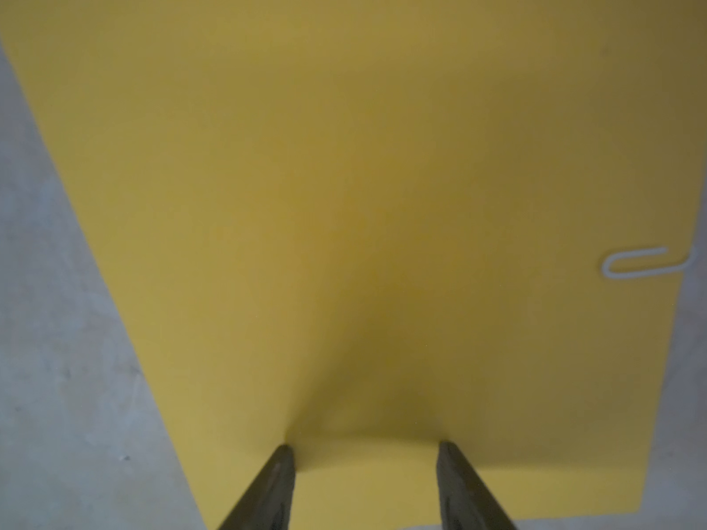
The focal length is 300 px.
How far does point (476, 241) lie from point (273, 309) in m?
0.054

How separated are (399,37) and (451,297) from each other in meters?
0.055

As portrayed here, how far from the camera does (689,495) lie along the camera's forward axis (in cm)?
8.4

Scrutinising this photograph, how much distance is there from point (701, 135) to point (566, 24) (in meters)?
0.038

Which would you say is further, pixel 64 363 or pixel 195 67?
pixel 64 363

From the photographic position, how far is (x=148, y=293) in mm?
81

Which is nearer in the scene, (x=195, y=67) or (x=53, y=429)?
(x=195, y=67)

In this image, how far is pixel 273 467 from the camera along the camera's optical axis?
0.080 m

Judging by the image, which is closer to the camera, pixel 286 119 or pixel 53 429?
pixel 286 119

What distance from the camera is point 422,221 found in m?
0.071

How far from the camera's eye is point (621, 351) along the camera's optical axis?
7.5 cm

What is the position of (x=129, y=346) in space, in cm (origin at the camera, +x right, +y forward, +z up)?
(-6.4, 8.8, -2.2)

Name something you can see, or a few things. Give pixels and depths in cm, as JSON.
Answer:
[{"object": "white paperclip", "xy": [645, 268], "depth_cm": 6.9}]

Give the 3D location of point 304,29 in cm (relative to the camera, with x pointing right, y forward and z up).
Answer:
(-1.0, 6.3, 4.4)

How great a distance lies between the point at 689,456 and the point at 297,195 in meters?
0.132

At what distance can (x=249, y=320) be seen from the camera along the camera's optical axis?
0.264ft

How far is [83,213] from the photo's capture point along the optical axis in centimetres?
7.7

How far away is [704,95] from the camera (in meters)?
0.061
